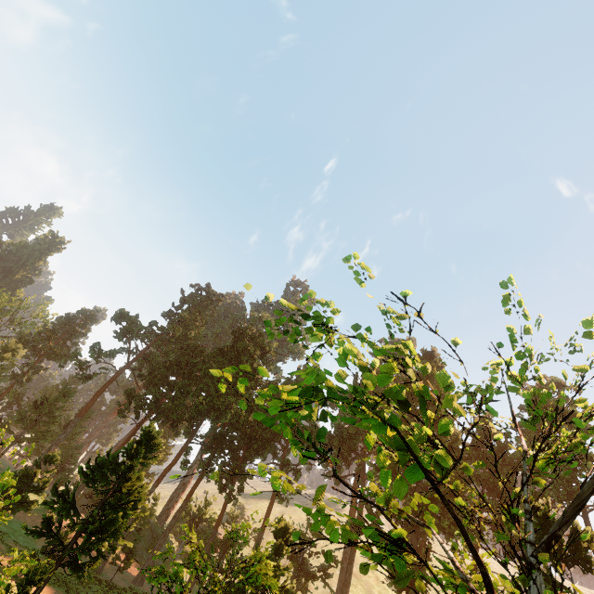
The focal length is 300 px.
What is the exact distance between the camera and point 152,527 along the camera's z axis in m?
40.2

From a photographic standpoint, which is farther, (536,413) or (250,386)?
(250,386)

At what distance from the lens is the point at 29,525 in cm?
2867

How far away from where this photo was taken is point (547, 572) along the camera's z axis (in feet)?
43.3

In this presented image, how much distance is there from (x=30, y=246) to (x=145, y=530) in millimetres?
72014

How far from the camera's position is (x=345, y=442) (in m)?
35.6

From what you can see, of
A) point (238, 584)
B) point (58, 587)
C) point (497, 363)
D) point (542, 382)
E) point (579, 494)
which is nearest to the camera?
point (542, 382)

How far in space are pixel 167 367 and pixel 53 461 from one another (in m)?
18.1

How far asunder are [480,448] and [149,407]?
3889 centimetres

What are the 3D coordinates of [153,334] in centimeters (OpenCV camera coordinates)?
(-2357, 618, 4881)

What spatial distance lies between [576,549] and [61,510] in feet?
73.3

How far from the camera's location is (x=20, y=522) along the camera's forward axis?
1121 inches

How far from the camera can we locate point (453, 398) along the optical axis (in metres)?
4.75

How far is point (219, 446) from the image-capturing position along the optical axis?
36.6 meters

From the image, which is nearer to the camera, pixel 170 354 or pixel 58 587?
pixel 58 587

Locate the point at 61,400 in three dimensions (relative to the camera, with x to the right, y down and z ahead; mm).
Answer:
(-32851, 14449, 41469)

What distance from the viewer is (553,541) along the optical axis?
5078mm

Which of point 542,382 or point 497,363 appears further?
point 497,363

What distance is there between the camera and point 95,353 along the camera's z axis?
135 ft

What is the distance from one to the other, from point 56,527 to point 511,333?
21.0 meters

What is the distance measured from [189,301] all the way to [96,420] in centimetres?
4385

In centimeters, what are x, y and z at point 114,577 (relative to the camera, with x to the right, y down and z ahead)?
(-1737, 2673, 2828)

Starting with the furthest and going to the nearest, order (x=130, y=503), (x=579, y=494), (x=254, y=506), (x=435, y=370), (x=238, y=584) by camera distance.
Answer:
(x=254, y=506) → (x=435, y=370) → (x=130, y=503) → (x=238, y=584) → (x=579, y=494)
